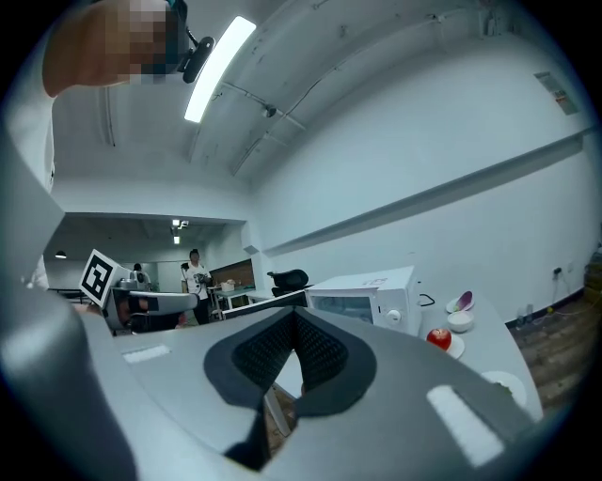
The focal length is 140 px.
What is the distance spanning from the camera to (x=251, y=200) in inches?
113.09

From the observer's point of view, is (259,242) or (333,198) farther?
(259,242)

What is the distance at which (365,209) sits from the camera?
4.408 ft

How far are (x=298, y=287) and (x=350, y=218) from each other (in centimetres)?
91.9

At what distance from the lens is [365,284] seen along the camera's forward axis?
45.5cm

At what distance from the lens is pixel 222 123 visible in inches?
65.48

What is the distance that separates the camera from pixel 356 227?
1.558m

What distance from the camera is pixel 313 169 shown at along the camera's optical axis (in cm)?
179.7

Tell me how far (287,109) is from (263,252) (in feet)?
7.835

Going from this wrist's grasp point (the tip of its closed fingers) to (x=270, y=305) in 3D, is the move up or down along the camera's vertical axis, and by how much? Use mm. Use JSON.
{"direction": "down", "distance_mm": 211}

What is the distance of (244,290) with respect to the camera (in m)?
2.763

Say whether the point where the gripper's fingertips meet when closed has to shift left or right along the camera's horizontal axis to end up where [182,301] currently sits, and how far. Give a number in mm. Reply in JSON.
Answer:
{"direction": "left", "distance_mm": 162}

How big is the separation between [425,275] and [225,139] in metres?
3.334

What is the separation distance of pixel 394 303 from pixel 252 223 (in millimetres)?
2757

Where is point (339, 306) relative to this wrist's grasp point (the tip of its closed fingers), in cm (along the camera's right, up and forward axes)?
(22.7, -33.3, 63.4)

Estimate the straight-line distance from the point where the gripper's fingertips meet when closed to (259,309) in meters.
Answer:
0.467

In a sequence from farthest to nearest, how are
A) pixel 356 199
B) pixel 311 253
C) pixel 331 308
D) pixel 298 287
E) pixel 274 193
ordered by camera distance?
pixel 274 193, pixel 311 253, pixel 356 199, pixel 298 287, pixel 331 308

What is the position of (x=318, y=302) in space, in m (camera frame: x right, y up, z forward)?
(0.087, -0.308, 0.637)

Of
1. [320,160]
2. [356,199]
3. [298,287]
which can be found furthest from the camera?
[320,160]

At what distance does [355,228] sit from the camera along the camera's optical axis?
157.6 cm

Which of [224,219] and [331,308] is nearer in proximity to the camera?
[331,308]

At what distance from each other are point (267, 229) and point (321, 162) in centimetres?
145.0

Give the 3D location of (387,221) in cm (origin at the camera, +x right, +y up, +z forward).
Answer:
(89.7, 17.7, 132.7)

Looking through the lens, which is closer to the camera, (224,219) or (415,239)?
(415,239)

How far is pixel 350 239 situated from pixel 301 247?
2.596 feet

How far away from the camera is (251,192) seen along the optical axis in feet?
9.596

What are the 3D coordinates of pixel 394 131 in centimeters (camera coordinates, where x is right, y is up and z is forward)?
(94.9, 108.1, 106.6)
